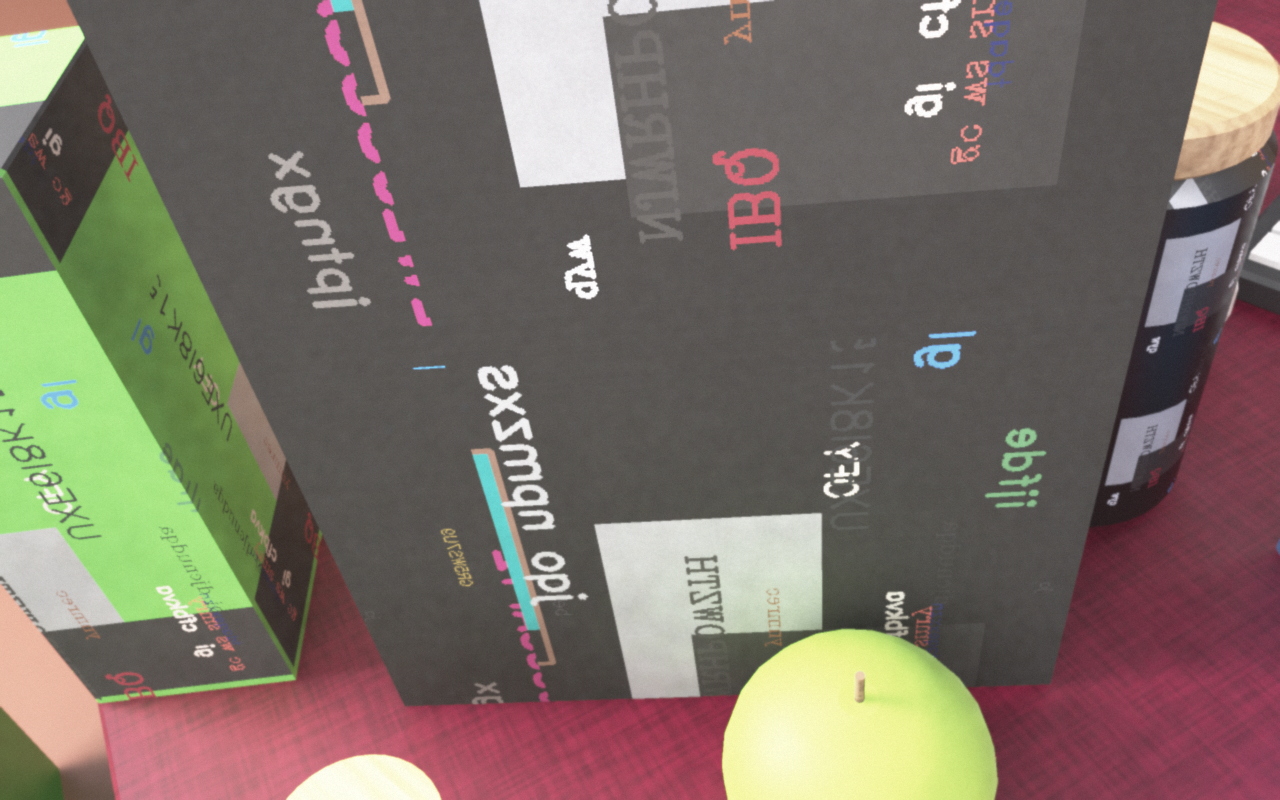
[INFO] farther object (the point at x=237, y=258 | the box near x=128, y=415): box near x=128, y=415
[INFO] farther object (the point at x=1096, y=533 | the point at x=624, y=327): point at x=1096, y=533
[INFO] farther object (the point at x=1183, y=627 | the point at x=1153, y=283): point at x=1183, y=627
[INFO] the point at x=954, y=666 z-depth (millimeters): 330
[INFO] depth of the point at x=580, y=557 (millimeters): 300
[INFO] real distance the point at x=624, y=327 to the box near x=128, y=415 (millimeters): 131
